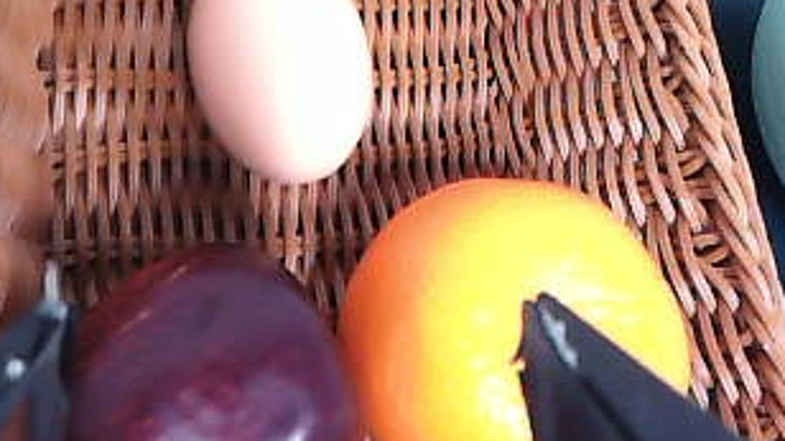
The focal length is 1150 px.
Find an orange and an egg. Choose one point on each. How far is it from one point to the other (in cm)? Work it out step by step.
Orange: pixel (432, 322), depth: about 24.5 cm
Egg: pixel (279, 49), depth: about 26.9 cm
Offset in the image plane: about 6.6 cm
Depth offset = 26.9 - 24.5 = 2.4 cm
Total distance = sqrt(offset in the image plane^2 + depth offset^2) = sqrt(6.6^2 + 2.4^2) = 7.0 cm
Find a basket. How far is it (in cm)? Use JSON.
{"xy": [539, 29], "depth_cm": 32.8}
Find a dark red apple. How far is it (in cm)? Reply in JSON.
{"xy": [215, 424], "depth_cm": 21.2}
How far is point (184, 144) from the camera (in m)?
0.292
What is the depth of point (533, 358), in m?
0.118
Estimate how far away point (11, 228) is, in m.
0.237
